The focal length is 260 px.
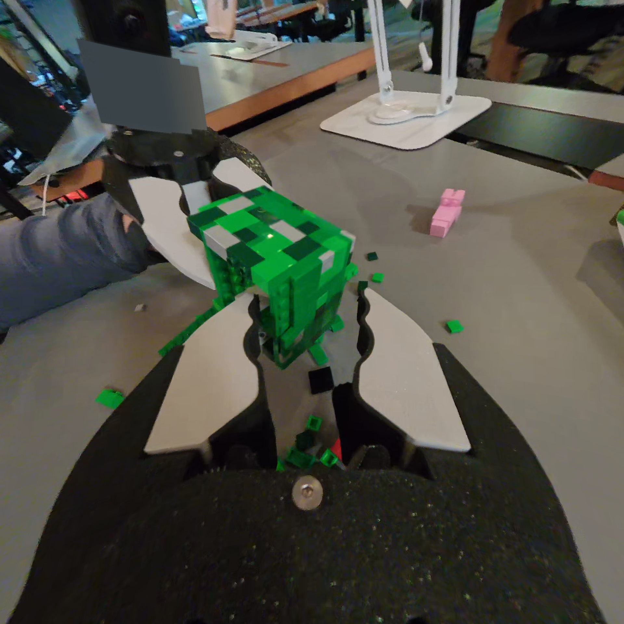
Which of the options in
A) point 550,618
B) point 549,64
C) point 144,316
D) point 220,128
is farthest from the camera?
point 549,64

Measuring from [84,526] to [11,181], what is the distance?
4.121m

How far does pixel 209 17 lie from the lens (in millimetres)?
865

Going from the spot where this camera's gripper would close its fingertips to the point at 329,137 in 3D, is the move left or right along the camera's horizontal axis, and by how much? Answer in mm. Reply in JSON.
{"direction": "right", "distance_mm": 30}

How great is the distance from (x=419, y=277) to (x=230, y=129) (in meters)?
0.556

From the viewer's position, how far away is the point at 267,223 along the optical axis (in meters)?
0.120

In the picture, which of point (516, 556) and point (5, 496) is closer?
point (516, 556)

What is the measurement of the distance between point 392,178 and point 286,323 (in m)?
0.273

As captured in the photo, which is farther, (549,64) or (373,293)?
(549,64)

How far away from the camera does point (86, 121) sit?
0.766 m

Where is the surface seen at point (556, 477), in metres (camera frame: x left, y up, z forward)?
(-0.116, -0.079, 0.125)

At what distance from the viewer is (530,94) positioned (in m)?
0.366

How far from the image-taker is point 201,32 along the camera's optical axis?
405.5 cm

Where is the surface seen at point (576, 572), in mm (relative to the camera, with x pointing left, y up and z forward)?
(-44, -43, 44)

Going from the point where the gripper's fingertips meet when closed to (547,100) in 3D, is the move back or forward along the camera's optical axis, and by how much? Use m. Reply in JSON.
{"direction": "forward", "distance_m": 0.200}

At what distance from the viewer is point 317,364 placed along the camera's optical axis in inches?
7.43

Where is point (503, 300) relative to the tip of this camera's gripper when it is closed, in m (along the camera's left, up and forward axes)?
(-0.138, -0.001, 0.043)

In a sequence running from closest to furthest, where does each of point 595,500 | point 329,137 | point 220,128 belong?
point 595,500
point 329,137
point 220,128

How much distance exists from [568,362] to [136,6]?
30.7 centimetres

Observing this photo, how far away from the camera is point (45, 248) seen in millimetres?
266

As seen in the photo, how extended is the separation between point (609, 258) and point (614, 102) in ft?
0.906

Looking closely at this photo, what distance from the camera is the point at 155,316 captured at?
259mm

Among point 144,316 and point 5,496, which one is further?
point 144,316

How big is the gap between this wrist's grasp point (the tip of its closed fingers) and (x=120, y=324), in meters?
0.227

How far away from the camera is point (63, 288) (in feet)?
0.951

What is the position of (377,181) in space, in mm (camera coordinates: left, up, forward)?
(-80, 159, 319)

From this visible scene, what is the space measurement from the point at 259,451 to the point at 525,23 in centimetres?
243.4
